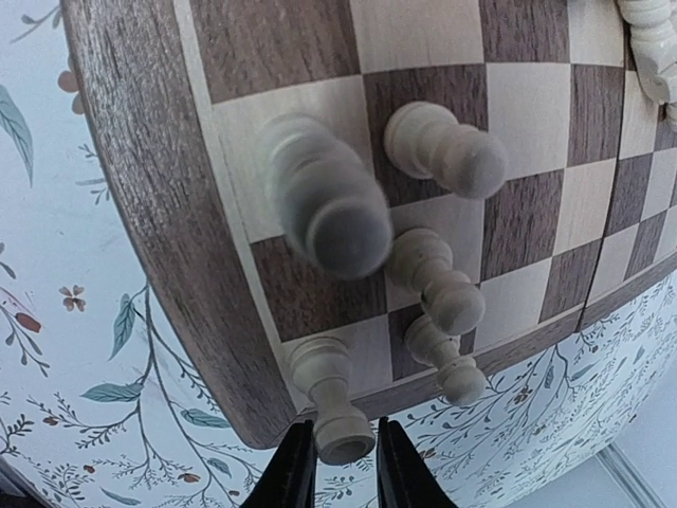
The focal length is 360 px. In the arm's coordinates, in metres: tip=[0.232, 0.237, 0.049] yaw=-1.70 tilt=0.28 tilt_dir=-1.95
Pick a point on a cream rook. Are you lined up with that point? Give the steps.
Cream rook: at (323, 375)
Spot straight below the gripper: (330, 393)
Offset right in the image ≈ -0.003 m
Offset up in the image ≈ 0.019 m
Image right, in the arm's axes = (cos(yaw), sin(yaw)) = (cos(-1.70), sin(-1.70)) = (-0.129, -0.992)
Image up, in the arm's axes = (-sin(yaw), cos(yaw)) = (0.992, -0.129)
Move = offset right · image right + offset up · image up = -0.003 · (-0.129, -0.992) + 0.019 · (0.992, -0.129) = (0.019, 0.001) m
Goal = tip + move = (0.232, 0.237) + (0.019, 0.001) = (0.251, 0.238) m
Length of the move = √(0.019² + 0.001²) = 0.019 m
Lined up (within 0.02 m)? 0.019 < 0.02, so yes
